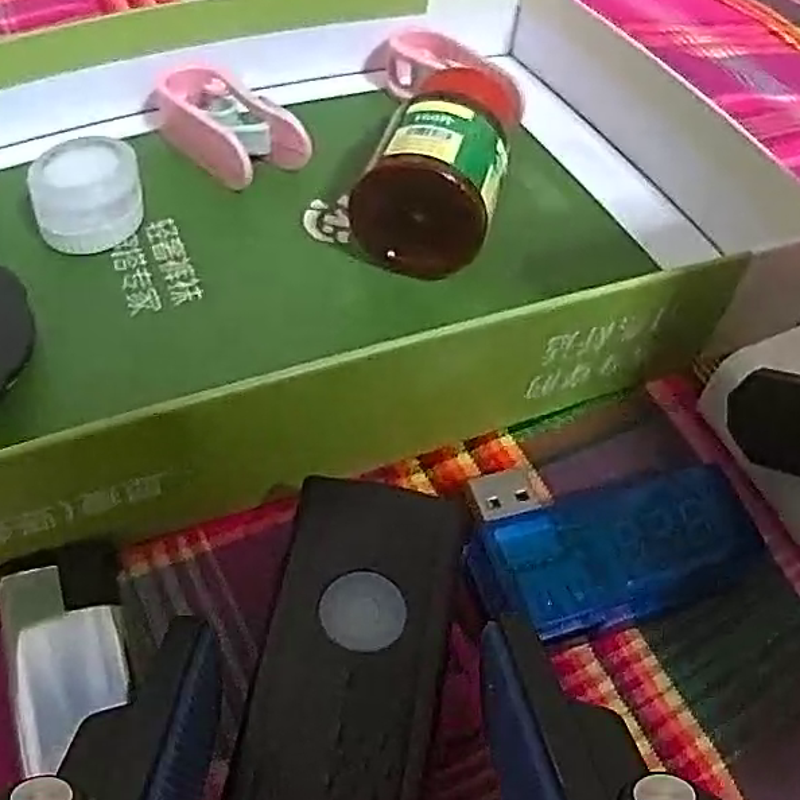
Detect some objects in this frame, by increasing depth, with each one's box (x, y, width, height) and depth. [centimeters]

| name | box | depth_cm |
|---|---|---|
| blue USB device | [466, 465, 298, 177] | 13.5 |
| brown glass bottle | [347, 66, 176, 214] | 17.3 |
| pink plastic clip | [148, 63, 164, 127] | 19.7 |
| pink plastic clip | [370, 28, 118, 72] | 22.7 |

